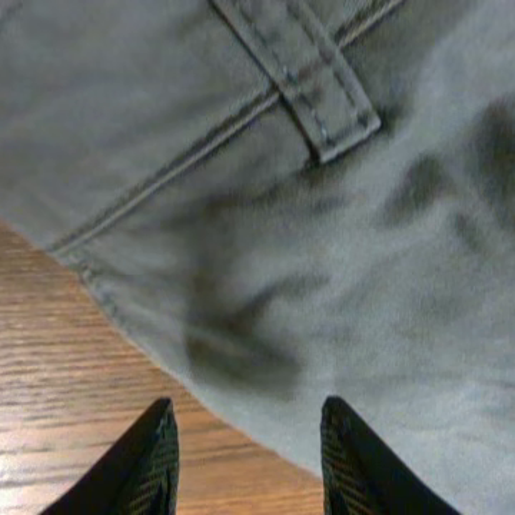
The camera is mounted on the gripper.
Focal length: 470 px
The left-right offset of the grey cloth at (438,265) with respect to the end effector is 5.4 cm to the right.
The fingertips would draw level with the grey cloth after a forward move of 4.8 cm.
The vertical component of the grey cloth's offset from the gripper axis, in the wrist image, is 1.2 cm up.
